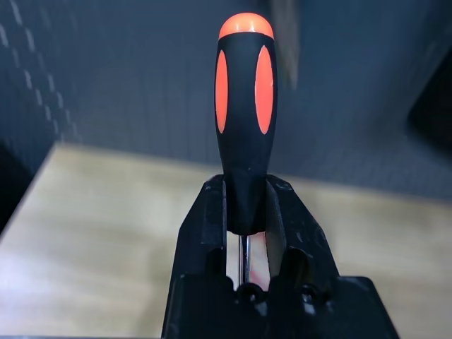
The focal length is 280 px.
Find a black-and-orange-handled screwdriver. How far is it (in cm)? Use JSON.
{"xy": [247, 77], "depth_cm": 10.3}
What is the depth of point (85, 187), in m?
0.361
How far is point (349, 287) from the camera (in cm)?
6.4
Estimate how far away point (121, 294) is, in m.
0.294
